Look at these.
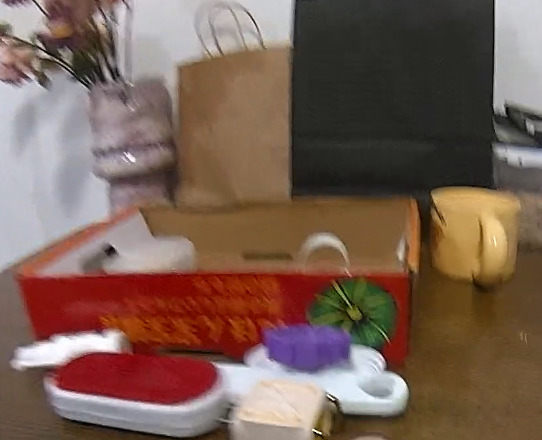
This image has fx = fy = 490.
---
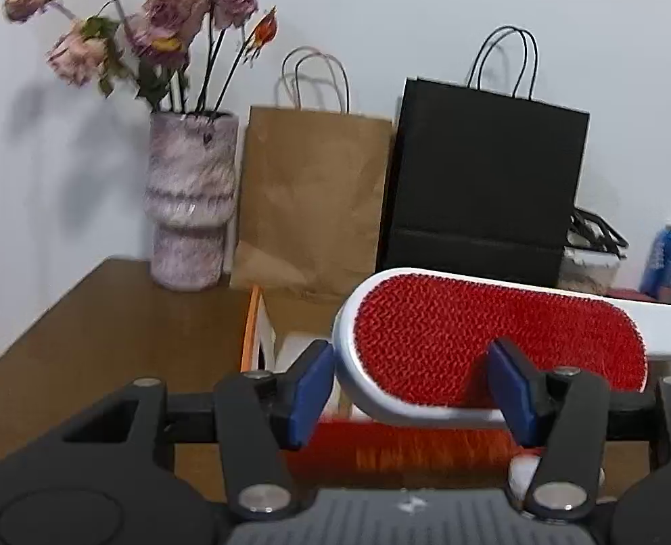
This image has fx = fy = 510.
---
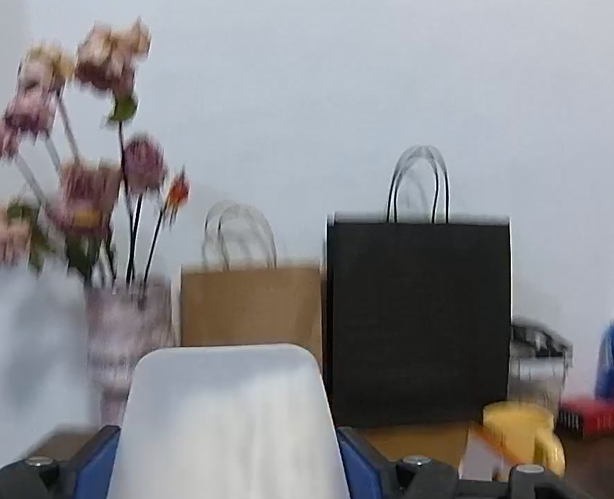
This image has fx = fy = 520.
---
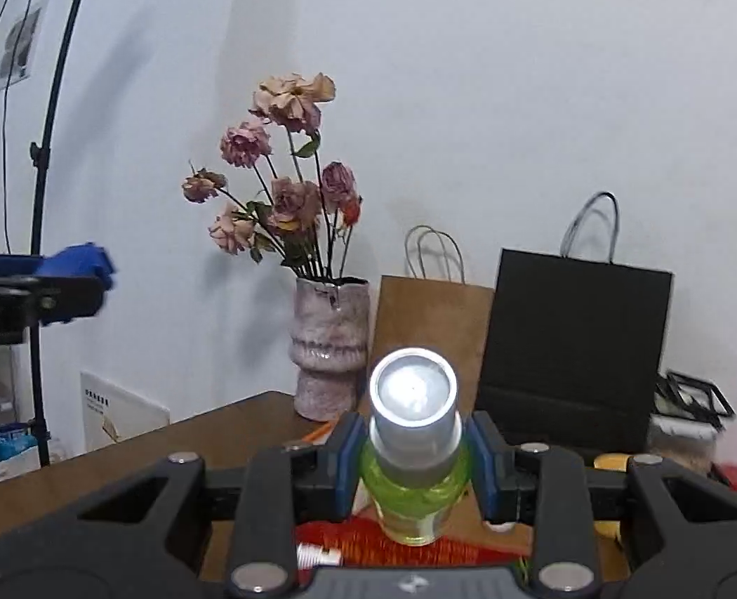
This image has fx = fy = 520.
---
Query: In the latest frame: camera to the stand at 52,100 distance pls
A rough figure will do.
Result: About 0.88 m
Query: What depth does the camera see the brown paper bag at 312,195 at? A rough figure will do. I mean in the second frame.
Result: About 0.70 m
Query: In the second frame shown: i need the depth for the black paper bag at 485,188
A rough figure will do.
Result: About 0.65 m
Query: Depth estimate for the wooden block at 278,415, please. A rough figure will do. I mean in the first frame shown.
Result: About 0.23 m
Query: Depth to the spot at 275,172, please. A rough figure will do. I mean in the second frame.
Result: About 0.70 m
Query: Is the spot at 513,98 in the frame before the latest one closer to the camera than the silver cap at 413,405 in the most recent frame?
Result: No
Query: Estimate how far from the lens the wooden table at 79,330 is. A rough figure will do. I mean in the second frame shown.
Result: About 0.55 m
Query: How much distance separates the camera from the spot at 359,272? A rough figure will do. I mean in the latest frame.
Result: About 0.95 m
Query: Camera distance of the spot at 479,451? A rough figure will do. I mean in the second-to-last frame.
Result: About 0.56 m
